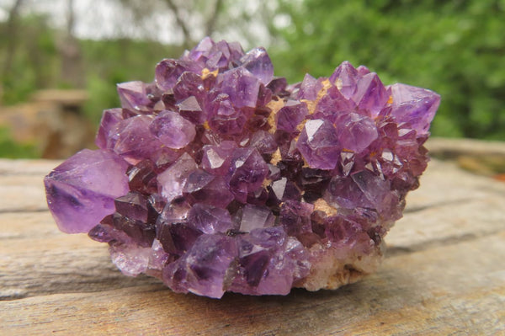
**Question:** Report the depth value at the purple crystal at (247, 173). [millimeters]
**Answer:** I'd say 129 millimeters.

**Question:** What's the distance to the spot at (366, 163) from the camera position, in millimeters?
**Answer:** I'd estimate 141 millimeters.

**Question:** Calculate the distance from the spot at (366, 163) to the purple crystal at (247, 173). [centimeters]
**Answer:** Somewhere around 3.1 centimeters.

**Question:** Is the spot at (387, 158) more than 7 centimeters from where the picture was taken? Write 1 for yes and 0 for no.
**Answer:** 1

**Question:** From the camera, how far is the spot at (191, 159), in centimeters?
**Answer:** Roughly 13.6 centimeters from the viewpoint.

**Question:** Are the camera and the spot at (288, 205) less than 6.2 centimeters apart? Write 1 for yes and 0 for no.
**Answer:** 0

